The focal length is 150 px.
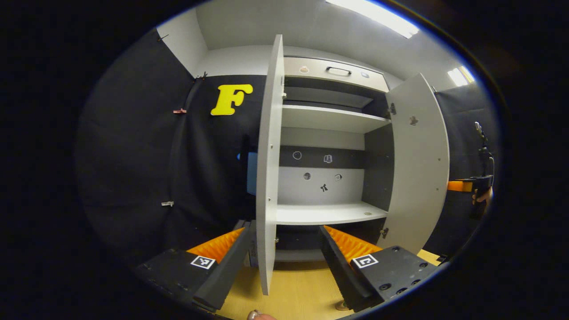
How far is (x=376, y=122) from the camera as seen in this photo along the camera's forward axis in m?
0.527

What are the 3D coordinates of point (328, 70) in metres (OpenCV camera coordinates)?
(0.194, -0.451, 0.482)

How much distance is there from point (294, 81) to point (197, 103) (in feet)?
2.507

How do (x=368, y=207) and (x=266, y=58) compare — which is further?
(x=266, y=58)

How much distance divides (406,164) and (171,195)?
1326mm

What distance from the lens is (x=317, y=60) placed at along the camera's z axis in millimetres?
488

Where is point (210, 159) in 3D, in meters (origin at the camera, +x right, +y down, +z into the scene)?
(-0.475, -0.017, 0.822)

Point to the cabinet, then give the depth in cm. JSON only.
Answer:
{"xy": [329, 186], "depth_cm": 73.7}

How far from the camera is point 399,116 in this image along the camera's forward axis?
0.405 meters

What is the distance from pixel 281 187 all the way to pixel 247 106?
0.649 metres

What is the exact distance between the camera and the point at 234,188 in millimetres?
848

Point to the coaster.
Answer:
(341, 306)

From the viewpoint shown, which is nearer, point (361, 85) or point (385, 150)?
point (361, 85)

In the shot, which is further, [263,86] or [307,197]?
[263,86]

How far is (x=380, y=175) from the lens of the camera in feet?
1.854

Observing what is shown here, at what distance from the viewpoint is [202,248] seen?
8.5cm

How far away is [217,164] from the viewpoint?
2.738 feet

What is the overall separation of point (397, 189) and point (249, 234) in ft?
1.832

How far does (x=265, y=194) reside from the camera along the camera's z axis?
17.6 cm

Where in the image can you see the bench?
(293, 293)
